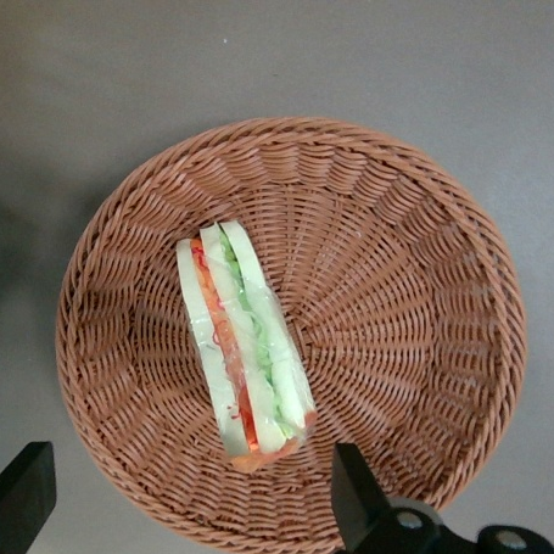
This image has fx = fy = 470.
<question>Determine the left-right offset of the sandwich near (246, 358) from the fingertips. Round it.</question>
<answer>2 cm to the right</answer>
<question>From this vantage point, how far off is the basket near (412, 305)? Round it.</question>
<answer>approx. 32 cm</answer>
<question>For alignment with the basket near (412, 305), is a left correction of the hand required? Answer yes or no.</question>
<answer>no</answer>
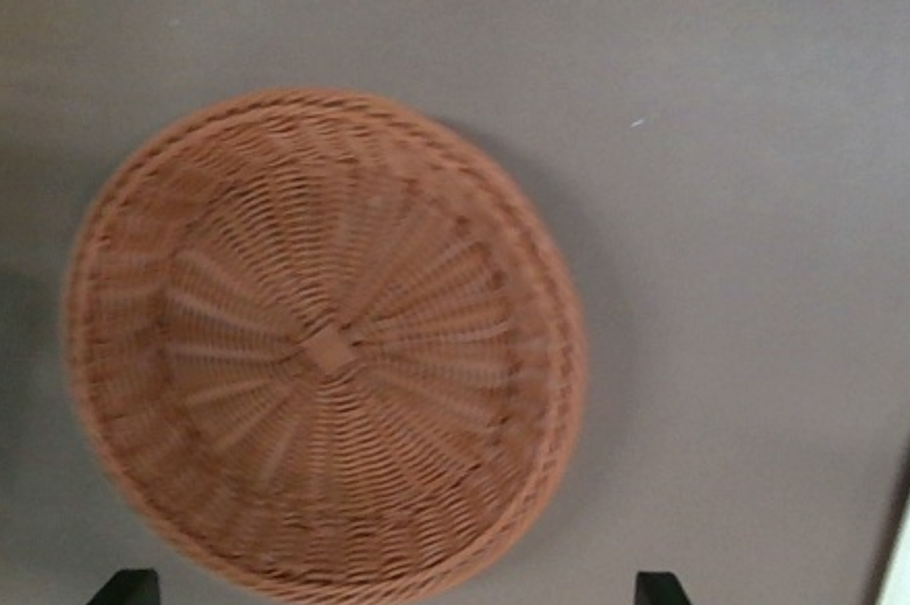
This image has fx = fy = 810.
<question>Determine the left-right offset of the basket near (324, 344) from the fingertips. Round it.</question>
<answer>7 cm to the left</answer>
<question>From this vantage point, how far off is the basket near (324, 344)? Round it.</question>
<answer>approx. 47 cm</answer>
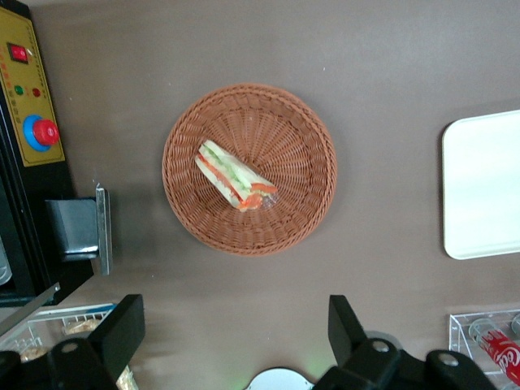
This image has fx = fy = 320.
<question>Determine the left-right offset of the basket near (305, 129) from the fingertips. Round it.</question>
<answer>9 cm to the right</answer>
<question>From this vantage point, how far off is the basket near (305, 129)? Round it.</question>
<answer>approx. 52 cm</answer>
